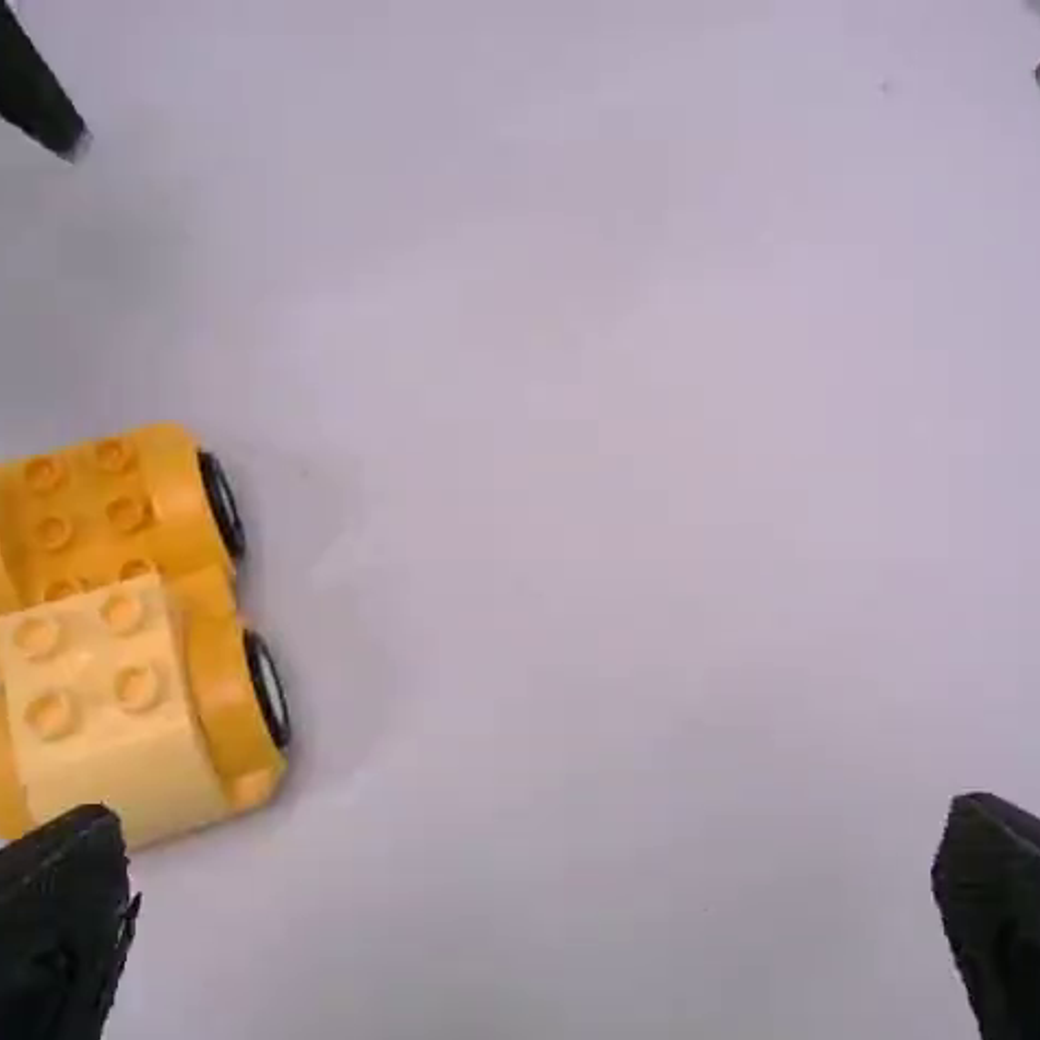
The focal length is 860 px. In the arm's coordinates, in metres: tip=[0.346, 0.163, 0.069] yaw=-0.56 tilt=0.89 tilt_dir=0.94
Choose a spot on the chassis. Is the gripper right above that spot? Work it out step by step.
Chassis: at (103, 514)
Spot straight below the gripper: (495, 890)
Offset right in the picture ~ -0.092 m
Offset up in the picture ~ 0.078 m
Picture right, in the arm's axes = (cos(yaw), sin(yaw)) = (cos(-0.56), sin(-0.56)) = (0.847, -0.531)
Picture up, in the arm's axes = (-sin(yaw), cos(yaw)) = (0.531, 0.847)
Move = offset right * picture right + offset up * picture up = -0.092 * (0.847, -0.531) + 0.078 * (0.531, 0.847) = (-0.037, 0.115) m
New position = tip + move = (0.346, 0.163) + (-0.037, 0.115) = (0.309, 0.278) m
Length of the move = sqrt((-0.037)**2 + 0.115**2) = 0.121 m
Lined up (within 0.02 m)? 0.121 >= 0.02, so no
